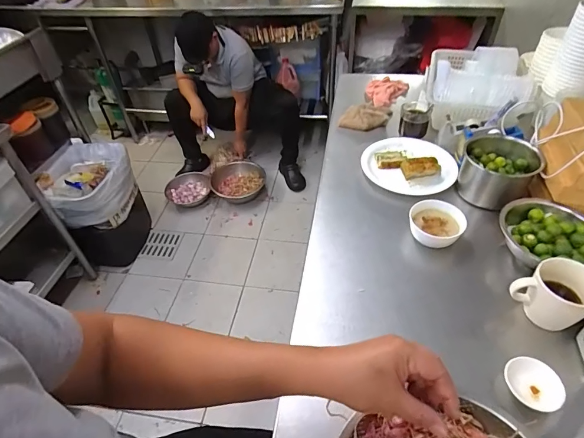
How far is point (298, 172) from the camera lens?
2.395m

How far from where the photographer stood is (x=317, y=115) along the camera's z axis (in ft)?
8.401

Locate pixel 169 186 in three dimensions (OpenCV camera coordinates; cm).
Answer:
(-76.4, -20.1, 226.5)

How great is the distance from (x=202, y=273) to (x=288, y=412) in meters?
1.403

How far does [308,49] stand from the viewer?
2.319m

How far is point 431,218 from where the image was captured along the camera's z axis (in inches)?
29.76

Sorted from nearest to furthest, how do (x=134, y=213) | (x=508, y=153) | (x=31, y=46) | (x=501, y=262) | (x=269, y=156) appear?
(x=501, y=262), (x=508, y=153), (x=31, y=46), (x=134, y=213), (x=269, y=156)

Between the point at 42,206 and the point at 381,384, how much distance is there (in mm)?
1703

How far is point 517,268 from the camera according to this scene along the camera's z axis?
2.339 feet

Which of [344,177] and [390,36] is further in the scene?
[390,36]

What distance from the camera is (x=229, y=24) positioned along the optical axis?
7.184 ft

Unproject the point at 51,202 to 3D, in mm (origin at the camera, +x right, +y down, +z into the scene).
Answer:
(-1049, -73, 1580)

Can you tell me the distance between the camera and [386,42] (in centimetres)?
221.9

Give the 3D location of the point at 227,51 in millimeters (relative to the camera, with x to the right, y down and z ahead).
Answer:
(-349, -912, 1979)

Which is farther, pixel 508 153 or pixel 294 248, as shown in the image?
pixel 294 248

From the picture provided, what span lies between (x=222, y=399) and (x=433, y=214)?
1.848ft

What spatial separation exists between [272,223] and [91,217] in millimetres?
913

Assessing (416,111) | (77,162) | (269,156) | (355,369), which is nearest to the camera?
(355,369)

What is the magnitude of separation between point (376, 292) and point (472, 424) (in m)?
0.269

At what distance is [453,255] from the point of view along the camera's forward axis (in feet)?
2.397

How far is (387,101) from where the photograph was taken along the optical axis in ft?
3.945

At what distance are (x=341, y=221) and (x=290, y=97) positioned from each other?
1722mm

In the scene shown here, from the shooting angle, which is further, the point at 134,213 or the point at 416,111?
the point at 134,213
